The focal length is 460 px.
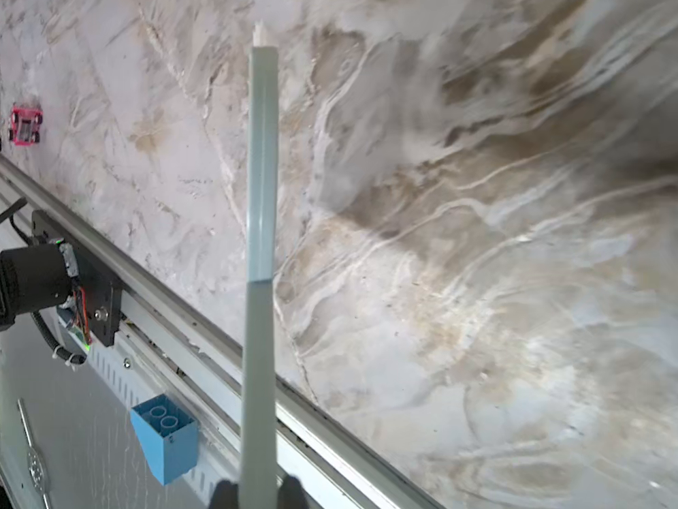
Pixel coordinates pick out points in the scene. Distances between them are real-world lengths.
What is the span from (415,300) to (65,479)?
56.5 centimetres

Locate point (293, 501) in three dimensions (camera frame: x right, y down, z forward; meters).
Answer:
(-0.009, 0.042, 0.085)

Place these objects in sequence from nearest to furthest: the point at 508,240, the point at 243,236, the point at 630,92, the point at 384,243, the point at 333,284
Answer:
the point at 630,92
the point at 508,240
the point at 384,243
the point at 333,284
the point at 243,236

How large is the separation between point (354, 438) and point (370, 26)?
0.205 meters

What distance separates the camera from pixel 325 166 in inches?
9.86

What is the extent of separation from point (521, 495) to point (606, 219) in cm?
11.4

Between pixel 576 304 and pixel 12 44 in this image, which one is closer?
pixel 576 304

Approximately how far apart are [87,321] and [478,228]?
385 millimetres

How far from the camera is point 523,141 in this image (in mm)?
195

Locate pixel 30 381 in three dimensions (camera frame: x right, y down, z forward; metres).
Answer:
(-0.440, 0.171, 0.591)

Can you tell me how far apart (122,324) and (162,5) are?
263 mm

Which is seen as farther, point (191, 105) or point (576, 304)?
point (191, 105)

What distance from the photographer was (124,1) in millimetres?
339

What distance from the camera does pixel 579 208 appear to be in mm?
188

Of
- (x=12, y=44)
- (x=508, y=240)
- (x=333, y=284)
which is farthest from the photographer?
(x=12, y=44)

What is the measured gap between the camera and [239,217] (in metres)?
0.295

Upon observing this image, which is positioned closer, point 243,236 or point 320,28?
point 320,28

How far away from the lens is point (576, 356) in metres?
0.196

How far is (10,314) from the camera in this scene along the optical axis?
0.384 metres

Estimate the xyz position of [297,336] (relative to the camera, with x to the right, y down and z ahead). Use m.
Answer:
(-0.027, 0.046, 0.280)

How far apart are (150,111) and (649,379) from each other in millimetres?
332

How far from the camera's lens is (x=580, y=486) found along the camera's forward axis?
0.202 m

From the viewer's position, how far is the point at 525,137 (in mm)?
195
